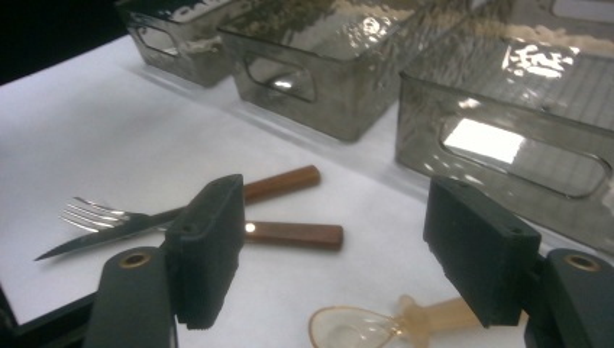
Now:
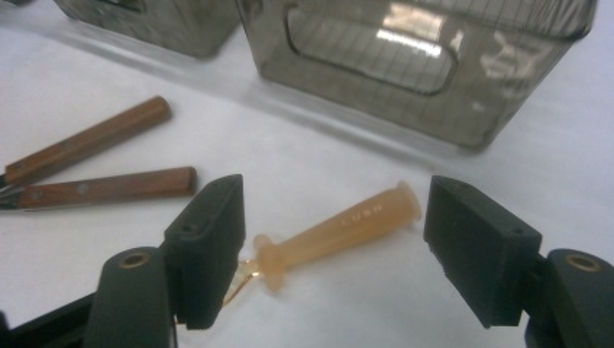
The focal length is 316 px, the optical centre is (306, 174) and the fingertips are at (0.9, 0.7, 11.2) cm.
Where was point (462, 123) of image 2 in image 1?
[600, 230]
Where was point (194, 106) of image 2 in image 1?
[338, 177]
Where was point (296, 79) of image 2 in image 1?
[430, 168]
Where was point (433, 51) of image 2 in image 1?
[581, 161]
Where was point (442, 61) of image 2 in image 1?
[590, 170]
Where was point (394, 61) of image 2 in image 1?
[537, 165]
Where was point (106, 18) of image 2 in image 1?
[272, 102]
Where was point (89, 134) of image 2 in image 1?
[257, 185]
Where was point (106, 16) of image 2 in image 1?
[273, 101]
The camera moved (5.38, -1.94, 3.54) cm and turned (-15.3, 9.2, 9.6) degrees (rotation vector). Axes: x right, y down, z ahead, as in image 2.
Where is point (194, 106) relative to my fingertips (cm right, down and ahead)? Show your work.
Same point in image 1: (338, 177)
Lens distortion: small
Corrected for the turn = (338, 177) rotated by (15.3, -9.2, -9.6) degrees = (280, 90)
Shift in x = 280 − 194 = 86 px
Pixels from centre = 280 − 306 = -26 px
Depth = (focal length × move right − pixels from centre × move ahead) / shift = (316 × 5.38 − (-26) × 3.54) / 86 = (1700.08 − (-92.04)) / 86 = 1792.12 / 86 = 20.8 cm
Right of the camera = (x − centre x) × depth / focal length = (194 − 306) × 20.8 / 316 = -7.4 cm
Down from the camera = (y − centre y) × depth / focal length = (106 − 174) × 20.8 / 316 = -4.5 cm
From the fingertips = (right, down, depth) − fingertips = (-7.4, -4.5, 20.8) − (0.9, 0.7, 11.2) = (-8.3, -5.2, 9.6) cm
Between the fingers? no
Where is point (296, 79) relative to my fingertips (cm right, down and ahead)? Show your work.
Same point in image 1: (430, 168)
Lens distortion: small
Corrected for the turn = (430, 168) rotated by (15.3, -9.2, -9.6) degrees = (369, 67)
Shift in x = 369 − 296 = 73 px
Pixels from centre = 369 − 306 = 63 px
Depth = (focal length × move right − pixels from centre × move ahead) / shift = (316 × 5.38 − 63 × 3.54) / 73 = (1700.08 − 223.02) / 73 = 1477.06 / 73 = 20.2 cm
Right of the camera = (x − centre x) × depth / focal length = (296 − 306) × 20.2 / 316 = -0.6 cm
Down from the camera = (y − centre y) × depth / focal length = (79 − 174) × 20.2 / 316 = -6.1 cm
From the fingertips = (right, down, depth) − fingertips = (-0.6, -6.1, 20.2) − (0.9, 0.7, 11.2) = (-1.5, -6.8, 9.0) cm
Between the fingers? no
